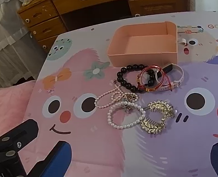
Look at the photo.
> Estimate the real-world distance between the empty pink box at pixel [144, 46] and the spot at pixel [43, 100]. Round it.
13 inches
> what's the real distance the gold hair comb at pixel [153, 126] to the spot at pixel [37, 88]
Round it.
16 inches
> If I drew a straight line from the spot at pixel [207, 34] to the spot at pixel [216, 110], how long would it be? Round it.
10 inches
> How far is the spot at pixel [159, 9] from the spot at pixel [113, 51]? Round it.
27 inches
> Give me the range from the camera to the empty pink box at pixel [144, 46]. Round it.
18 inches
